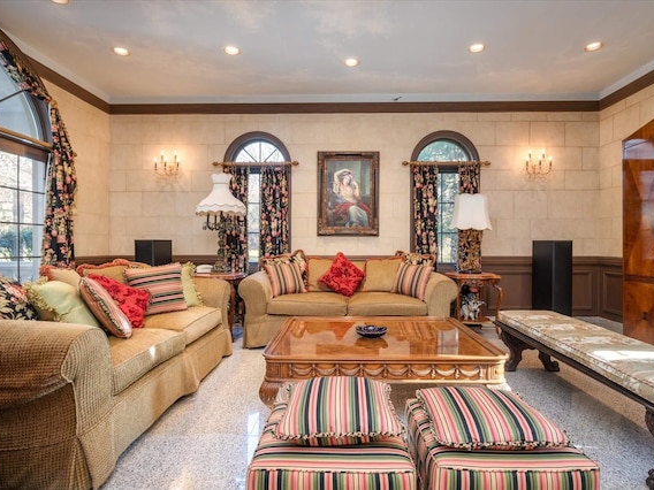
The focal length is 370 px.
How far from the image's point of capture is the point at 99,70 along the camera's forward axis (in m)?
4.39

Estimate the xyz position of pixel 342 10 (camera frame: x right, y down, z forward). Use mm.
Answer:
(136, -2014, 3170)

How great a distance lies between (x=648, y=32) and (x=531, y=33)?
1138 mm

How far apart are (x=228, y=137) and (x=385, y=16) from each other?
9.02ft

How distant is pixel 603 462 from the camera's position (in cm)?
185

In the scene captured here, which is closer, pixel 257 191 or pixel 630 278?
pixel 630 278

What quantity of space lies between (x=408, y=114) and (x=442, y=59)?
43.2 inches

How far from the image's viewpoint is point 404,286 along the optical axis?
4.23m

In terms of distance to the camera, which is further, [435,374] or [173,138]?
[173,138]

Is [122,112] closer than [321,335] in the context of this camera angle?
No

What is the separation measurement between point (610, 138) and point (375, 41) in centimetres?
349

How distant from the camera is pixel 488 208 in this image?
504 cm

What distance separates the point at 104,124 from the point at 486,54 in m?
4.92

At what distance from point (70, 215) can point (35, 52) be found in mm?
1733

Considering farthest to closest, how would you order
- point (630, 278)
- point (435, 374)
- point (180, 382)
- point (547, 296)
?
point (547, 296)
point (630, 278)
point (180, 382)
point (435, 374)

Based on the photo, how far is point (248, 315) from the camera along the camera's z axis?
152 inches

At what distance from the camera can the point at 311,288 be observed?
4.51 meters

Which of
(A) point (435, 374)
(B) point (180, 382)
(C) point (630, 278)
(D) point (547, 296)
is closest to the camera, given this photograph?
(A) point (435, 374)

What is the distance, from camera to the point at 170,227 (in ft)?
17.3

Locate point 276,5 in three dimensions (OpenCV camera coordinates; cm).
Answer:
(-42, -202, 312)

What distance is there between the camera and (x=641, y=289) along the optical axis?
3556 mm

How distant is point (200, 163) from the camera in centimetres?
521

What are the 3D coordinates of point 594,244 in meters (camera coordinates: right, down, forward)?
(3.70, -0.01, 5.01)
